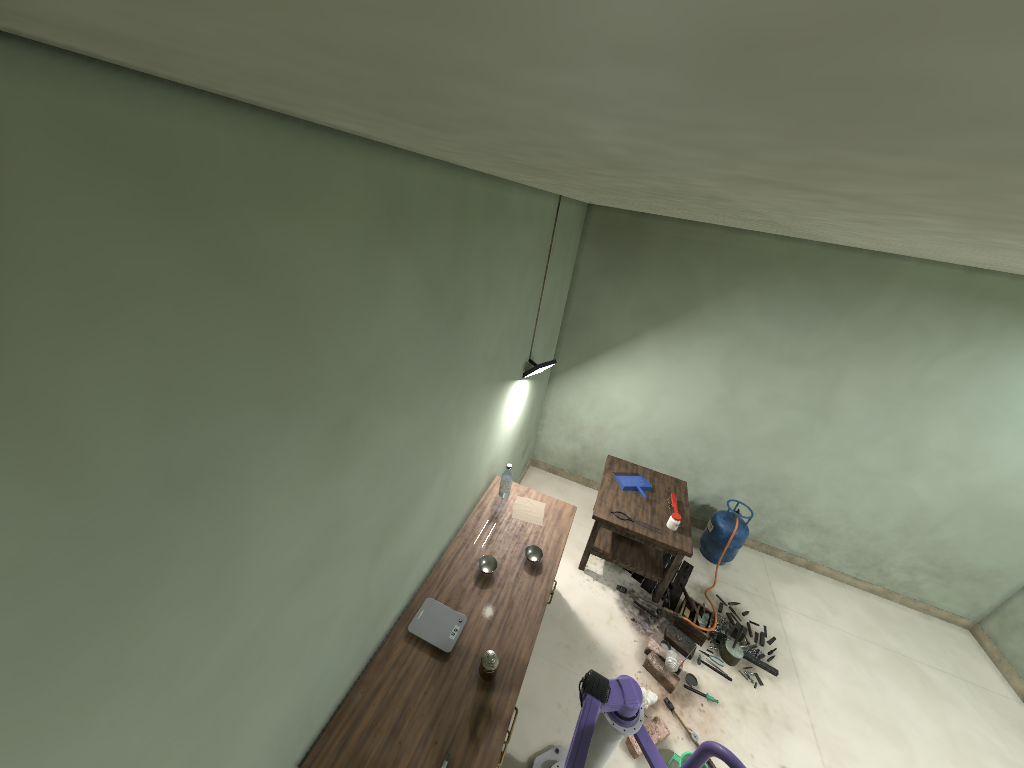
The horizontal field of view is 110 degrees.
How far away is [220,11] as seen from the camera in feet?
0.63

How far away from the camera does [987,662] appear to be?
8.957ft

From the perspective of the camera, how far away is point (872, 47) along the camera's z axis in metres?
0.12

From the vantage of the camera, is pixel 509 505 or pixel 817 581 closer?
pixel 509 505

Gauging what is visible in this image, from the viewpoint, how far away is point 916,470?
2.68 metres

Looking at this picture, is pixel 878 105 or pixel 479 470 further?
pixel 479 470

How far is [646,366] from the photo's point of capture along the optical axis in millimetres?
3109

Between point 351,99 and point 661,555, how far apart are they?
10.640ft

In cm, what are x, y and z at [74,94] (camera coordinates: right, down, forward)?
(-45.1, -29.8, 37.3)

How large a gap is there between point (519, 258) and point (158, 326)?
1.45 metres

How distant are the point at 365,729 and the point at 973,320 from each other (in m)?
3.91

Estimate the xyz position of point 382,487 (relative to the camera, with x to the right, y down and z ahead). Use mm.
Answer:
(-423, 338, 1181)

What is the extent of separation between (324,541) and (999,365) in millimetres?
3884

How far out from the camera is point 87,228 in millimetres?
408

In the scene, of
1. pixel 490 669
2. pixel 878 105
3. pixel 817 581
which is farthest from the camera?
pixel 817 581

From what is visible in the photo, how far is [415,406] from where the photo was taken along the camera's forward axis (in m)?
1.23

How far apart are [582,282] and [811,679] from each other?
10.610 ft

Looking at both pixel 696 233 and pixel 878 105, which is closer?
pixel 878 105

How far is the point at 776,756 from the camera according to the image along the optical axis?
203.5 cm

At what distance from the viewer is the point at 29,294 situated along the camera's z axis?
15.11 inches

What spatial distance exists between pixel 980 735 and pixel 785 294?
304.9 centimetres

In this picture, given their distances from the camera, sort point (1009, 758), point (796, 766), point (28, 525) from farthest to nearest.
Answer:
1. point (1009, 758)
2. point (796, 766)
3. point (28, 525)

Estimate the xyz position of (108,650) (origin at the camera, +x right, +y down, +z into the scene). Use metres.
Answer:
(-0.624, 0.412, 0.558)
